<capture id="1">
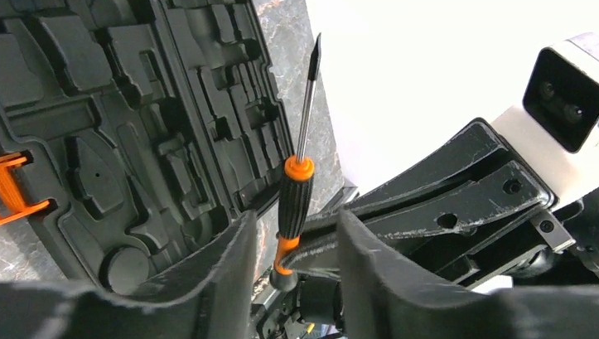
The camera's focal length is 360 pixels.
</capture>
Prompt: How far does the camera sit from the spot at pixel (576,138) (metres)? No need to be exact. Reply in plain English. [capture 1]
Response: The image puts the spot at pixel (576,138) at a depth of 0.17 meters.

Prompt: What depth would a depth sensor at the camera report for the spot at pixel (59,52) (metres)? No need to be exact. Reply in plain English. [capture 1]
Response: The camera is separated from the spot at pixel (59,52) by 0.23 meters.

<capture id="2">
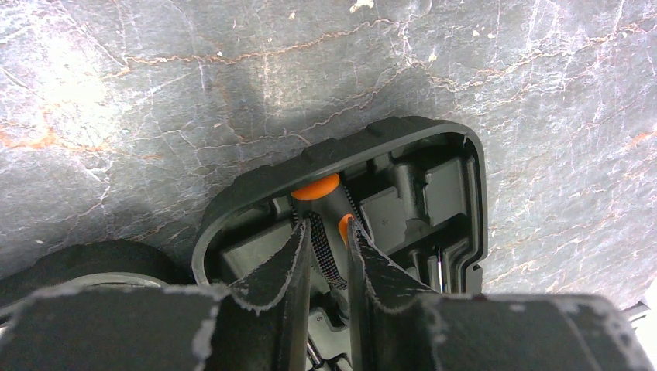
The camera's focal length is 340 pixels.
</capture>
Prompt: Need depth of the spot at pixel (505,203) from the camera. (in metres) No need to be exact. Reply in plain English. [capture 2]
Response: The range from the camera to the spot at pixel (505,203) is 0.25 meters.

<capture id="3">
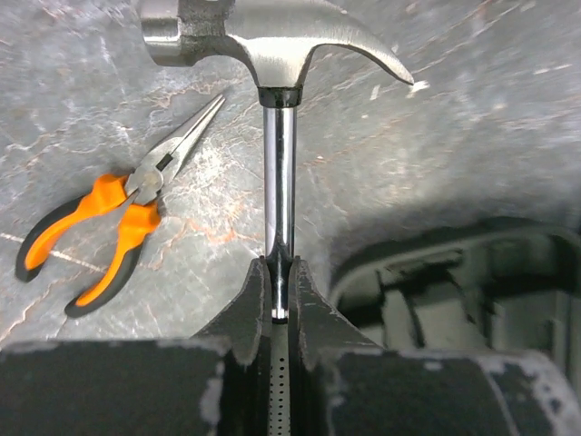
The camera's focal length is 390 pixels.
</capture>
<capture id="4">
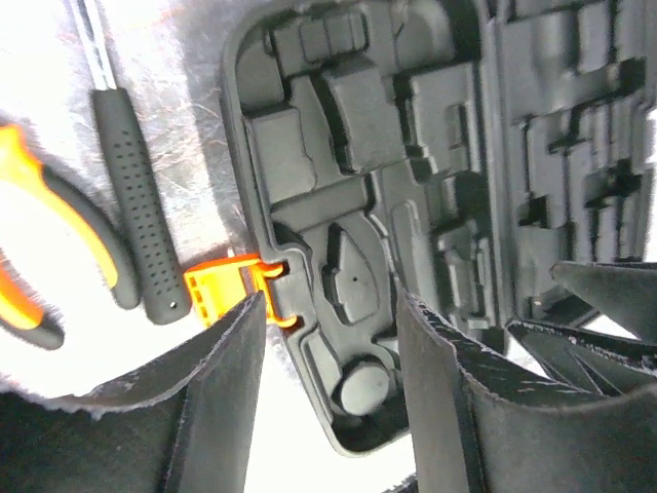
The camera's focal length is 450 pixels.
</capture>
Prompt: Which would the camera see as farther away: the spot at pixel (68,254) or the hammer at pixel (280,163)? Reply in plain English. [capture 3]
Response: Of the spot at pixel (68,254) and the hammer at pixel (280,163), the camera is farther from the spot at pixel (68,254).

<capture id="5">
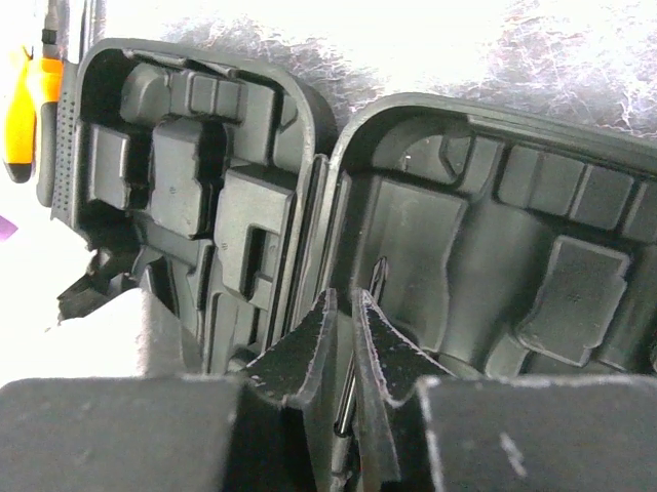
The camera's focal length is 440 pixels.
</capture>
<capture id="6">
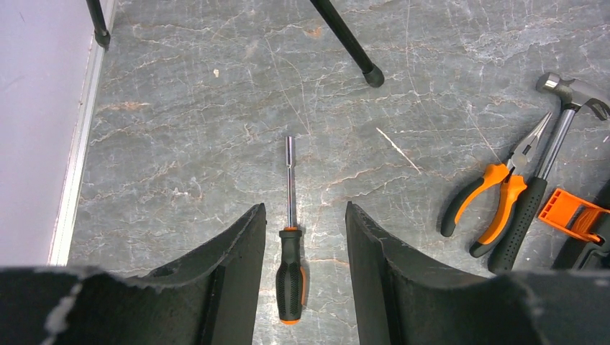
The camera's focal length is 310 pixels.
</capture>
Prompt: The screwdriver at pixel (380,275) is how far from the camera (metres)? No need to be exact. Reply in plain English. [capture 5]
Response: The distance from the camera to the screwdriver at pixel (380,275) is 0.16 meters.

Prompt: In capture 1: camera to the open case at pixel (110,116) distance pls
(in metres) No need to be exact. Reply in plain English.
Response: The range from the camera to the open case at pixel (110,116) is 0.28 meters.

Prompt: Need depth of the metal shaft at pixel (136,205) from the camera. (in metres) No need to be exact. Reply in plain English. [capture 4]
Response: The range from the camera to the metal shaft at pixel (136,205) is 0.19 meters.

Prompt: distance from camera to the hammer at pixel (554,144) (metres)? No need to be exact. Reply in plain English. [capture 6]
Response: The camera is separated from the hammer at pixel (554,144) by 0.32 meters.

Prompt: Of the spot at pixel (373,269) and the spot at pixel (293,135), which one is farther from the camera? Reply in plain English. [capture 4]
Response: Of the spot at pixel (293,135) and the spot at pixel (373,269), the more distant from the viewpoint is the spot at pixel (373,269).

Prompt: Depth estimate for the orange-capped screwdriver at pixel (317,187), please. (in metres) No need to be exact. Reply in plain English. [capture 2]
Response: The distance from the camera to the orange-capped screwdriver at pixel (317,187) is 0.14 meters.

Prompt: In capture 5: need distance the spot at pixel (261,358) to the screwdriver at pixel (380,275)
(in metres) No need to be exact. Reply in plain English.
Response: From the spot at pixel (261,358) to the screwdriver at pixel (380,275) it is 0.08 meters.

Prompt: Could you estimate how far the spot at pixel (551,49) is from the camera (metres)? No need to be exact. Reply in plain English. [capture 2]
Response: Measured from the camera, the spot at pixel (551,49) is 0.19 meters away.

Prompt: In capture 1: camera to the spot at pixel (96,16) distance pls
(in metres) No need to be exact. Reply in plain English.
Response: The depth of the spot at pixel (96,16) is 0.28 meters.

